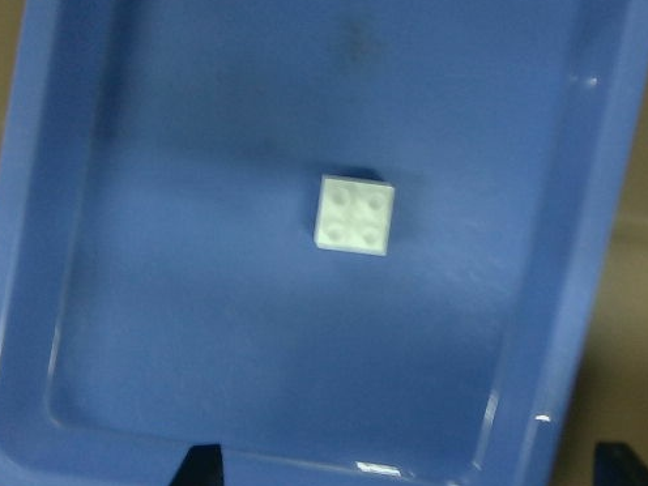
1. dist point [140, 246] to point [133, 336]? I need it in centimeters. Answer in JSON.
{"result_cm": 4.4}
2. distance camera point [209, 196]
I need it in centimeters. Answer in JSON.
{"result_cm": 29.4}
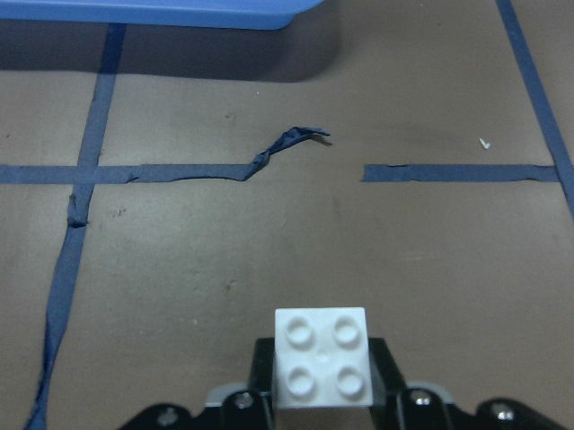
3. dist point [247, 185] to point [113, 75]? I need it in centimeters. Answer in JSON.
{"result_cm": 10.1}
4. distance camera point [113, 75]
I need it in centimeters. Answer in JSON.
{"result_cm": 23.0}
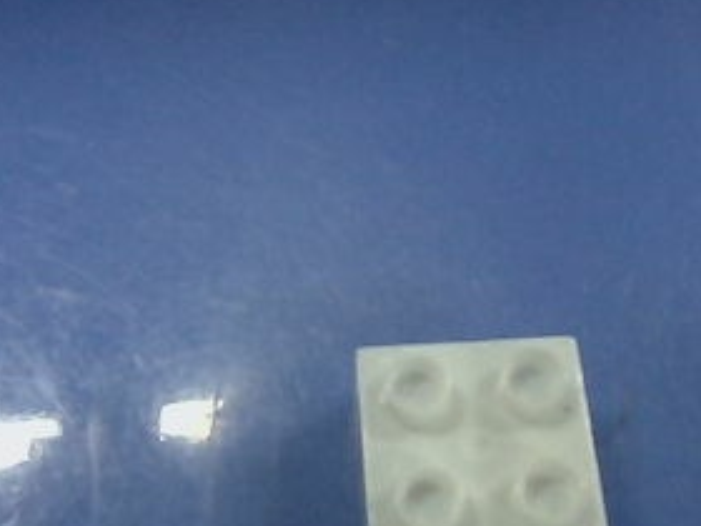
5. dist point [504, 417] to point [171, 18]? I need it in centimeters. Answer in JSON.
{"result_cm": 10.4}
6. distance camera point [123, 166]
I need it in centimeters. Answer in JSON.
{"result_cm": 20.3}
